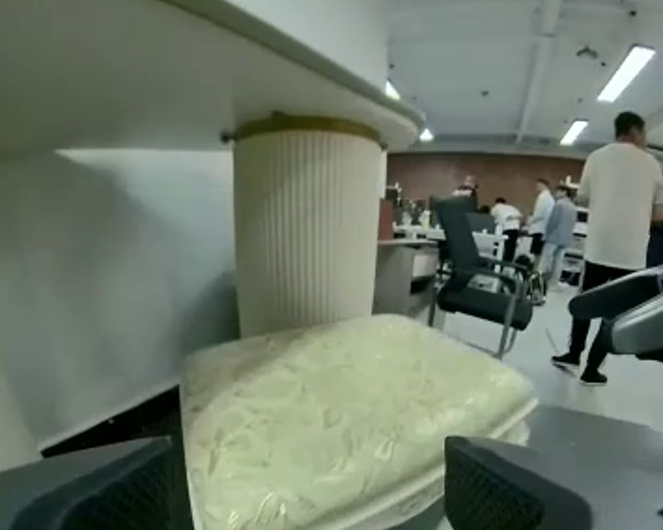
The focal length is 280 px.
Q1. Depth of the point at (120, 204) minus depth of the point at (101, 527) in centimetres?
A1. 51.1

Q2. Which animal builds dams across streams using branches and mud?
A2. The beaver

Q3. Tell me: the point at (493, 385) or the stool at (335, 430), which is nearer the camera?
A3. stool at (335, 430)

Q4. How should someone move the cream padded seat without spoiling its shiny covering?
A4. Lift it gently, don't drag it

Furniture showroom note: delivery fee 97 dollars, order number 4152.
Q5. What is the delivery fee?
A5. 97 dollars

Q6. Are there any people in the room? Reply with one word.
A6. Yes

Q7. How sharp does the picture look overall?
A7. Rather soft and slightly blurry

